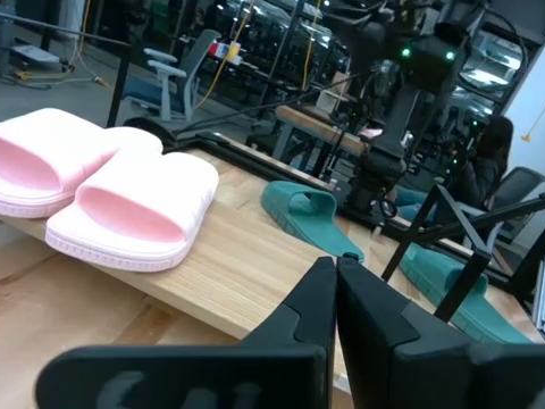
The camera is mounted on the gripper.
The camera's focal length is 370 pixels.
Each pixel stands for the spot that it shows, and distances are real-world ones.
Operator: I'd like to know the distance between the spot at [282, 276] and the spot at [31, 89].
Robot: 340 cm.
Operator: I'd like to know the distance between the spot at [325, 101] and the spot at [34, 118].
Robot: 192 cm.
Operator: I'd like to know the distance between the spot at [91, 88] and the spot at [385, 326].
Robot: 413 cm.
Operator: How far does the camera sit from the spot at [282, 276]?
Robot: 37 cm.
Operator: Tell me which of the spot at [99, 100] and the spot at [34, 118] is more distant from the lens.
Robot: The spot at [99, 100].
